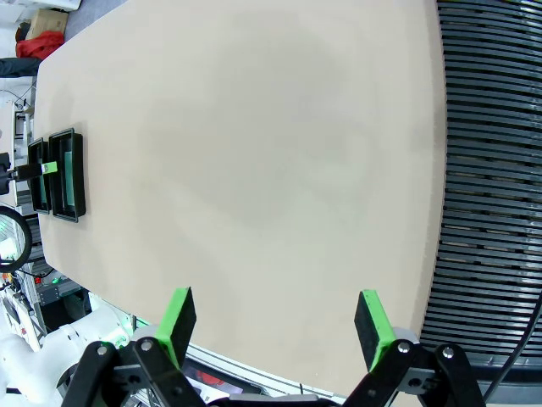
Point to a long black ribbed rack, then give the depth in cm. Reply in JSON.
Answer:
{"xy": [490, 169], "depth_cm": 21.6}

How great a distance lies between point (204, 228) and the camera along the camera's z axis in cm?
40.1

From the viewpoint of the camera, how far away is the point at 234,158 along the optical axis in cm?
36.1

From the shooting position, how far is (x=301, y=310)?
0.353m

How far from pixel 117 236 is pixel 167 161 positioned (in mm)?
197

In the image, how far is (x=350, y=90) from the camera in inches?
11.22

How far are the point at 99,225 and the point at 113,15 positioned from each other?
0.411 m

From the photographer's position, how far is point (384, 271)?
299 millimetres

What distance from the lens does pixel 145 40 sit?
0.405 m

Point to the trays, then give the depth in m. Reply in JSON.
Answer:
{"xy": [63, 175], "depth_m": 0.581}

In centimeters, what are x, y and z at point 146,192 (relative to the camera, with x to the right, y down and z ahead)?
(-19.5, -3.1, 44.6)

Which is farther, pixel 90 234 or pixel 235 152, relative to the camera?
pixel 90 234

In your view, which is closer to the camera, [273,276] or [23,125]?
[273,276]

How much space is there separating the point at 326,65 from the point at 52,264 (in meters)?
0.856

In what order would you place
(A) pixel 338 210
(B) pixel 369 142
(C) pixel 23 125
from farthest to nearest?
(C) pixel 23 125 > (A) pixel 338 210 > (B) pixel 369 142

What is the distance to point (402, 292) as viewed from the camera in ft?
0.962

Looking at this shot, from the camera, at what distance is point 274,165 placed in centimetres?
33.8

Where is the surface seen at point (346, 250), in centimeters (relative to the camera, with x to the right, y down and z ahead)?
(8.1, 4.1, 31.5)

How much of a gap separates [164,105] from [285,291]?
305mm
